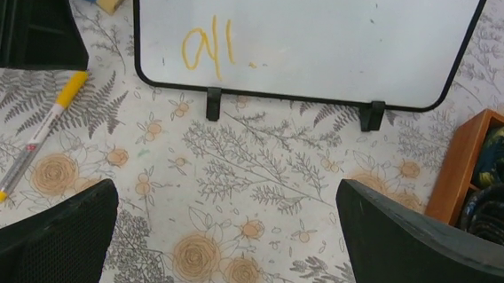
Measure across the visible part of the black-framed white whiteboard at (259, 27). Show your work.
Real size ≈ 29.9 cm
Endpoints: (134, 27), (474, 27)
Size in pixels = 474 - 134 = 340 px
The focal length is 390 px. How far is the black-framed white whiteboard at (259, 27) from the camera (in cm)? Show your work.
Distance from the camera = focal length · real size / size in pixels = 390 · 29.9 / 340 = 34.3 cm
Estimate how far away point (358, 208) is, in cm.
13.1
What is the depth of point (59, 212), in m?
0.108
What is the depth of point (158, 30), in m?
0.339
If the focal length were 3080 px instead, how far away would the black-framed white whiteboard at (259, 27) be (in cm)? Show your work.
Distance from the camera = focal length · real size / size in pixels = 3080 · 29.9 / 340 = 270.9 cm
